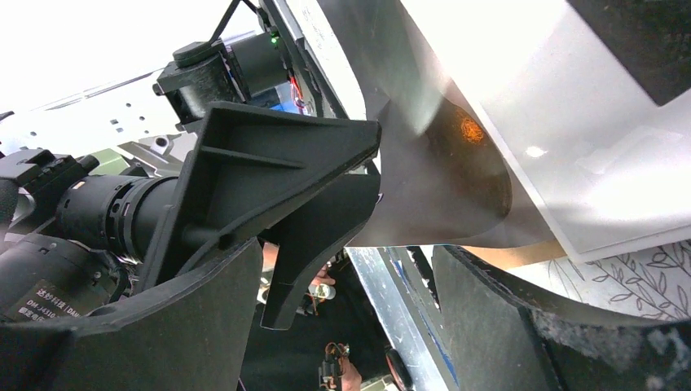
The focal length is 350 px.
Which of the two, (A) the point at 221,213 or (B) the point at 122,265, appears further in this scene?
(B) the point at 122,265

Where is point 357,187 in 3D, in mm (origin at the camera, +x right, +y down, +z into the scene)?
(5, -7, 213)

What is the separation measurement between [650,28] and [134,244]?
0.223 metres

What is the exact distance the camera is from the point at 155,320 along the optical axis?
6.8cm

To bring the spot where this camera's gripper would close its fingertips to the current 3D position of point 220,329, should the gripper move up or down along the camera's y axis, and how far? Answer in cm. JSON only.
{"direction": "down", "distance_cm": 1.9}

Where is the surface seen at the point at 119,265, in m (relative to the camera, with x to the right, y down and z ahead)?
(-0.137, 0.039, 0.209)

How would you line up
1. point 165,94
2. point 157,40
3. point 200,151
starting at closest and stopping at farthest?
1. point 200,151
2. point 165,94
3. point 157,40

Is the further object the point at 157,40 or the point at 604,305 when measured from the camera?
the point at 157,40

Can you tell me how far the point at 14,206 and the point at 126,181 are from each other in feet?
0.233

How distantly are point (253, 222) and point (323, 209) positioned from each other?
0.238 ft

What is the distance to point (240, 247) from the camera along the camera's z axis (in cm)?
12.8

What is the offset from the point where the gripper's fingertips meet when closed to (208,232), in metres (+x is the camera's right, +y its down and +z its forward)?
(-0.060, -0.004, 0.002)

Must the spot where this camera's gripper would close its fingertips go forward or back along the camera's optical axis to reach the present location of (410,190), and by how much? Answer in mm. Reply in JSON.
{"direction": "forward", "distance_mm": 53}

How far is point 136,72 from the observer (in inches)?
15.34

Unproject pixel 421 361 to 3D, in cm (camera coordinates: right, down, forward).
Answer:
(9.7, 21.6, 46.9)

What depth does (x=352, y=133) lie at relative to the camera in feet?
0.510

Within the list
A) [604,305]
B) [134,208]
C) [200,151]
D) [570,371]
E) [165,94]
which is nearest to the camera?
[570,371]

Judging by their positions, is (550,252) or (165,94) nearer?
(550,252)

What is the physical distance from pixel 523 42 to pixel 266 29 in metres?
0.401

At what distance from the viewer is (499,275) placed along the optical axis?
0.098m

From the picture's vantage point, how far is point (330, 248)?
8.20 inches

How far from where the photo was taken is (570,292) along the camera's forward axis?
121 millimetres

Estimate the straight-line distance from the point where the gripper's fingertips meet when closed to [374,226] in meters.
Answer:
0.060

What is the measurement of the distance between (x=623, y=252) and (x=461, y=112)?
0.232 ft

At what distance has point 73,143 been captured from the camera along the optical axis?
1.288ft

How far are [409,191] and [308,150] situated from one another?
0.071 m

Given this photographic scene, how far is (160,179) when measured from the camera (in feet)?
0.681
